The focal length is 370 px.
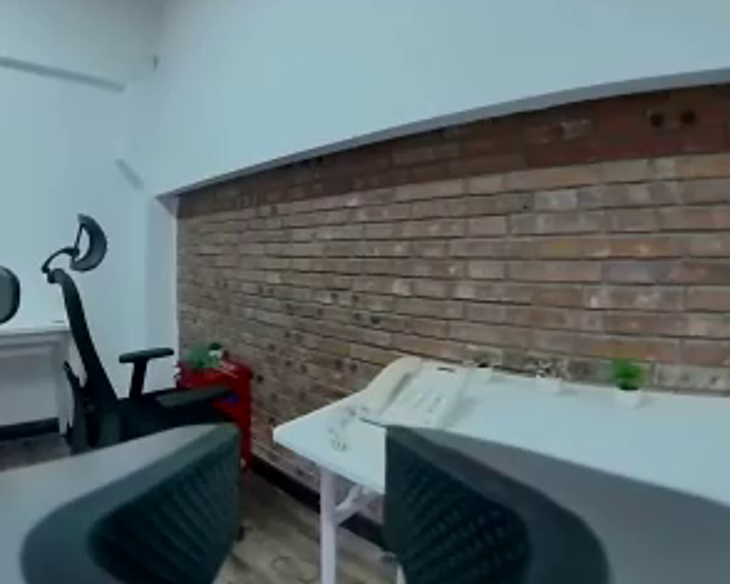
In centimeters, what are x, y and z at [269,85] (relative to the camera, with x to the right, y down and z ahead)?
(-35.3, -78.6, 126.3)

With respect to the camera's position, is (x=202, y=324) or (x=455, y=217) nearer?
(x=455, y=217)

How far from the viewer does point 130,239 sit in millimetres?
1914

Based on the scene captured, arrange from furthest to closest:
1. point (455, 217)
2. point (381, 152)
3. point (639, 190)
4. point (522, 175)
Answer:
1. point (381, 152)
2. point (455, 217)
3. point (522, 175)
4. point (639, 190)

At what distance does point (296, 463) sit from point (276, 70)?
5.186 feet

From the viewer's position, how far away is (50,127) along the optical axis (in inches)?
58.59

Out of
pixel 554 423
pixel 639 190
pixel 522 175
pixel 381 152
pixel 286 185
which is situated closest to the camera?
pixel 554 423

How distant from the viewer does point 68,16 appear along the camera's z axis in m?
1.415

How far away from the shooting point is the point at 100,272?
5.878 feet

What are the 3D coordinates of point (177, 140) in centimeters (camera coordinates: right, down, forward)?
(-98.9, -79.6, 172.4)

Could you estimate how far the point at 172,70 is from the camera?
175.6cm

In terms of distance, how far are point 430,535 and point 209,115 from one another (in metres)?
1.830

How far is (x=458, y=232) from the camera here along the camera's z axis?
1.041 metres

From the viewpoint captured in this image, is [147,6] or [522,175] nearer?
[522,175]

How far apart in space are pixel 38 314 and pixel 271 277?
1.247 metres

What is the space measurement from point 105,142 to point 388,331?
1.927m

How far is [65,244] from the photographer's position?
163.0cm

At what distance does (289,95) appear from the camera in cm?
120.3

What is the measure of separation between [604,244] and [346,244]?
781 millimetres

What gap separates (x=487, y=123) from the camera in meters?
0.953

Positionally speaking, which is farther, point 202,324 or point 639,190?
point 202,324

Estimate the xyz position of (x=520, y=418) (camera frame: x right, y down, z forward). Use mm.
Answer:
(300, 246, 704)

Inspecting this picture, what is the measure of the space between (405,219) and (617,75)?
677 mm
